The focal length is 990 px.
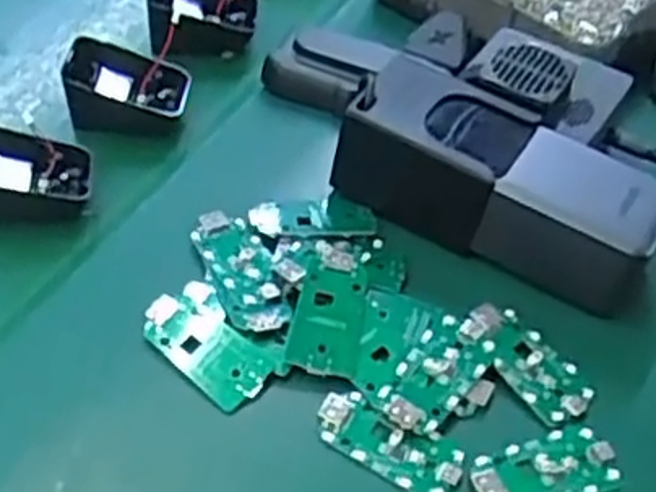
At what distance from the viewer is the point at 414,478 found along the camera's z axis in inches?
16.58

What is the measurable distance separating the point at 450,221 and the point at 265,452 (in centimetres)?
15.4

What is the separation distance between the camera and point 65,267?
49.8 centimetres

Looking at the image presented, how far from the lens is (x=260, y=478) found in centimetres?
41.5

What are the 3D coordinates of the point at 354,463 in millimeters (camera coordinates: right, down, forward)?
(11, 93, 424)

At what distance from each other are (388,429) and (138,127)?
236 millimetres

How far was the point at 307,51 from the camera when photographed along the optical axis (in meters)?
0.570

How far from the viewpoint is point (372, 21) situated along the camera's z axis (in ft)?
2.129

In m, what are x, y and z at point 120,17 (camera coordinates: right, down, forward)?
(-0.136, -0.150, 0.645)

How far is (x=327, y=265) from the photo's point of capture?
0.478 metres

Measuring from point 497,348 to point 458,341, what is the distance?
0.018 meters

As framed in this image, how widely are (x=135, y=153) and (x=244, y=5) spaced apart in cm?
12.7

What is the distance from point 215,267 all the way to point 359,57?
6.36 inches

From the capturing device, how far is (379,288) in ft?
1.574

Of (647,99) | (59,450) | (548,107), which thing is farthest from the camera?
(647,99)

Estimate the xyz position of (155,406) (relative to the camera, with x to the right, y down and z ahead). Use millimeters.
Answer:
(-77, 71, 430)

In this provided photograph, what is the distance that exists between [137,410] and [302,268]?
0.343ft

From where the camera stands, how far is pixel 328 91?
571mm

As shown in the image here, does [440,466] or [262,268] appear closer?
[440,466]

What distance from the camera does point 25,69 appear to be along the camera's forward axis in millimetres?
599

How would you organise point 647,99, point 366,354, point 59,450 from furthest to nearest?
point 647,99, point 366,354, point 59,450

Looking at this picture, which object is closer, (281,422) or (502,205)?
(281,422)

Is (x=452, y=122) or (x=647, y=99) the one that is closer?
(x=452, y=122)
